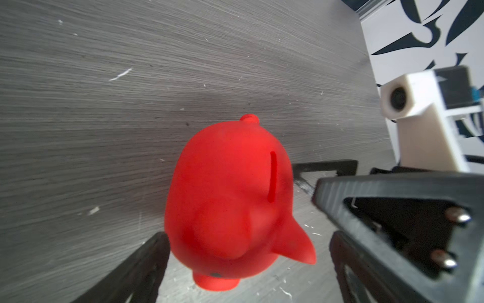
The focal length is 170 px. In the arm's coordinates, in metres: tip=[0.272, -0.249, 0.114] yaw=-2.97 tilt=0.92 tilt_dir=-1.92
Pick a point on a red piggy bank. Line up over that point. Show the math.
Red piggy bank: at (231, 224)
Where the gripper would land: (245, 242)
Gap right in the picture ≈ -0.010 m
Gap up in the picture ≈ 0.010 m
Picture right, in the arm's axes = (cos(yaw), sin(yaw)) = (cos(-2.97), sin(-2.97)) = (-0.985, -0.171)
Picture up, in the arm's axes = (-sin(yaw), cos(yaw)) = (0.171, -0.985)
Move = gap right · picture right + gap up · picture up = -0.010 · (-0.985, -0.171) + 0.010 · (0.171, -0.985) = (0.012, -0.008) m
Goal = tip + move = (0.272, -0.249) + (0.012, -0.008) = (0.284, -0.257) m
Length of the move = √(0.012² + (-0.008)²) = 0.014 m
Lined up to begin with (within 0.02 m)? 0.014 < 0.02, so yes
